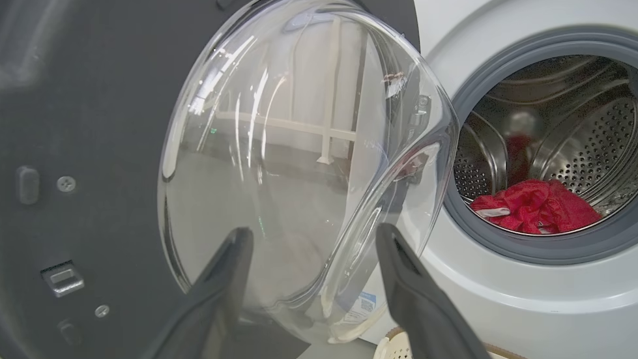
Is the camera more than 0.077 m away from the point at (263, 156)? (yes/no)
yes
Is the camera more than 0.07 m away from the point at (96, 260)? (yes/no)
yes
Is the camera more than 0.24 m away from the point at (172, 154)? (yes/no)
no
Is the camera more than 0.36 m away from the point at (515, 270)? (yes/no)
yes
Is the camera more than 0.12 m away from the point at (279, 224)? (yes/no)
yes
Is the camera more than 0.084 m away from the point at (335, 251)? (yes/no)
yes
